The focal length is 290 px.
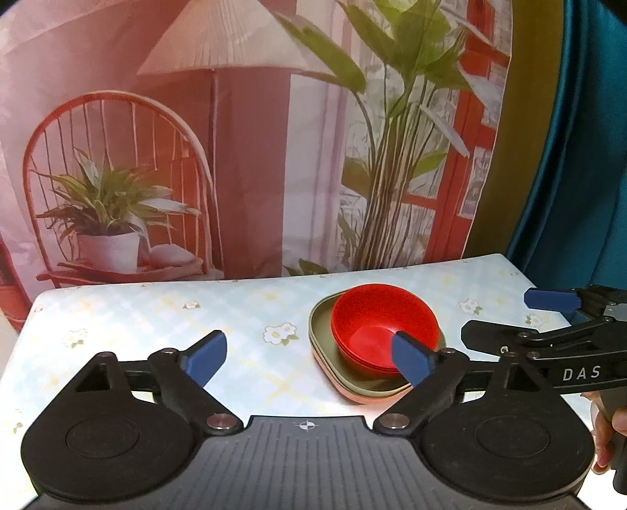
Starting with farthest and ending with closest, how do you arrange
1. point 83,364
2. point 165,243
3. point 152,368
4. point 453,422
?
point 165,243 → point 83,364 → point 152,368 → point 453,422

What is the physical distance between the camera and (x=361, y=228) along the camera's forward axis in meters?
0.474

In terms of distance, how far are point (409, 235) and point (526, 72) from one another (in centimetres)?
41.4

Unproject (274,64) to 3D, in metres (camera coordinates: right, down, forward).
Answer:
(-0.048, -0.260, 0.320)

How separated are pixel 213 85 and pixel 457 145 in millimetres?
382

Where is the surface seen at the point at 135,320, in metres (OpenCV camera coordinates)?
(-0.226, 0.074, 0.327)

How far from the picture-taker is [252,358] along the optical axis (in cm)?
29.9

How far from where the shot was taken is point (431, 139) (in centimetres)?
40.2

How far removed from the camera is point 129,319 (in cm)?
32.5

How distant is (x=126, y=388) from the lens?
6.4cm

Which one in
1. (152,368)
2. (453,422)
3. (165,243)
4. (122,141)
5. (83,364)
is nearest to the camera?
(453,422)

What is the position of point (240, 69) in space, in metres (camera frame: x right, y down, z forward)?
(-0.092, -0.253, 0.315)

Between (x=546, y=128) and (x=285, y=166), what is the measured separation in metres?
0.576

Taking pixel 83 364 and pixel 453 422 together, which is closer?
pixel 453 422

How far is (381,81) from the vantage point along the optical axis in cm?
35.0

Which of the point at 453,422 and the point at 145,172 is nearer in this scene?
the point at 453,422

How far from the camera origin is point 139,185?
1.225ft

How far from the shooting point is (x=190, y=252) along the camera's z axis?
451 millimetres

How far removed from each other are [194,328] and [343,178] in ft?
0.963

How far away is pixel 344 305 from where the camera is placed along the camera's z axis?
0.320 m

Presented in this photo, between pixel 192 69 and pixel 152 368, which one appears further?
pixel 192 69

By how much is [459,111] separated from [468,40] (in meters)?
0.131

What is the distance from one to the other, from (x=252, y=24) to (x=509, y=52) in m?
0.429
